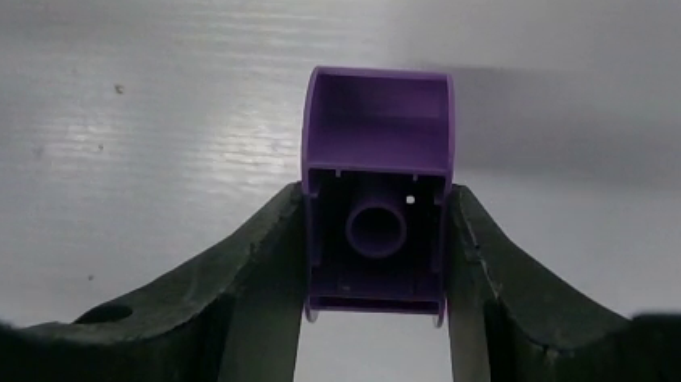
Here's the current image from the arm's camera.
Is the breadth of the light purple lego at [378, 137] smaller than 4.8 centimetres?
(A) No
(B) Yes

(B) Yes

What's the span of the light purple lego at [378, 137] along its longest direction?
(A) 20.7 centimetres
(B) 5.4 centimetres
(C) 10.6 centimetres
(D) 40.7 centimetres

(B) 5.4 centimetres

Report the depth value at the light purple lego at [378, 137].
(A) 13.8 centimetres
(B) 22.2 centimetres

(A) 13.8 centimetres

